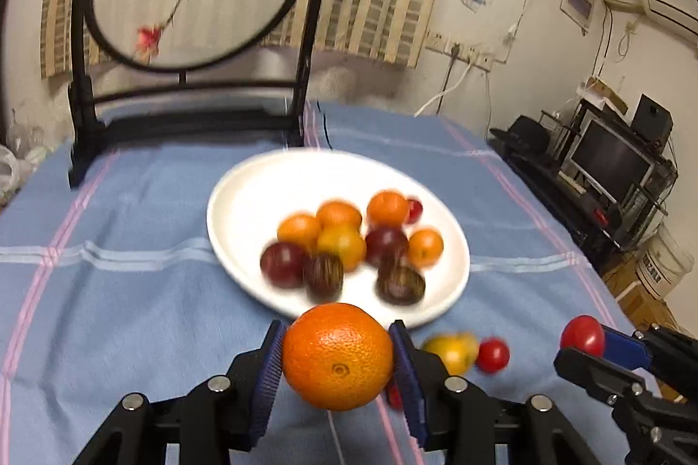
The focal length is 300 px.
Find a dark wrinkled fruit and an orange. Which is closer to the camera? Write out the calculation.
Dark wrinkled fruit: at (323, 271), depth ~ 20.4 cm
Orange: at (336, 350), depth ~ 9.9 cm
Depths: 9.9 < 20.4
Closer: orange
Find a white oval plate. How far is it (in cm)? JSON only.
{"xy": [274, 185], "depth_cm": 32.2}
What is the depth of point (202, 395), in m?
0.072
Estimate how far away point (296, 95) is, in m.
0.373
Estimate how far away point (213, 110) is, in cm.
35.9
